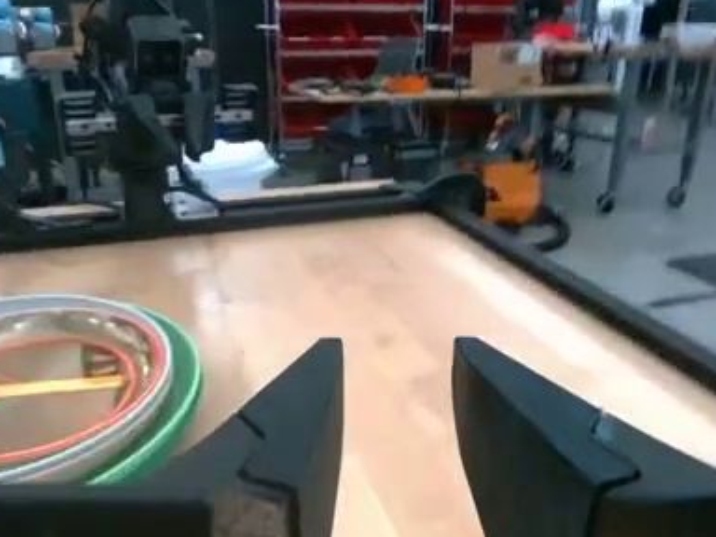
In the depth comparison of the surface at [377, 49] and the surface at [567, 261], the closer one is the surface at [567, 261].
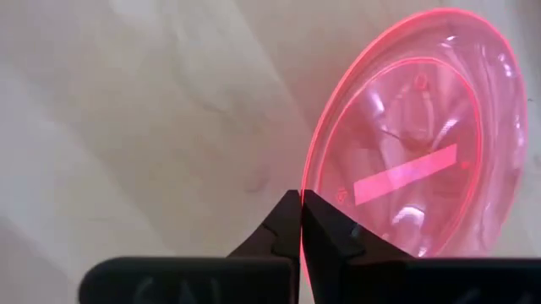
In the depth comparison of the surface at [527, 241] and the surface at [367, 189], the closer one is the surface at [367, 189].
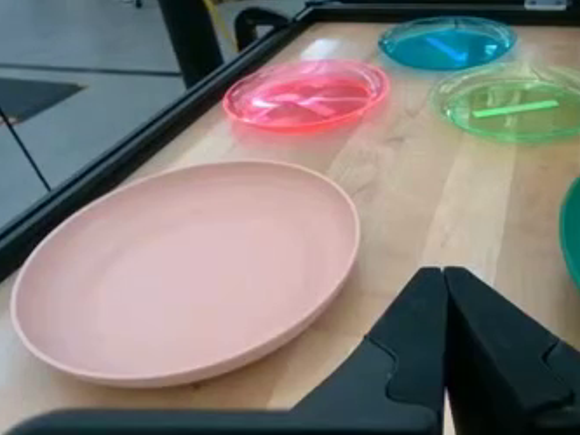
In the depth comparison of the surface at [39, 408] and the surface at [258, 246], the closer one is the surface at [39, 408].
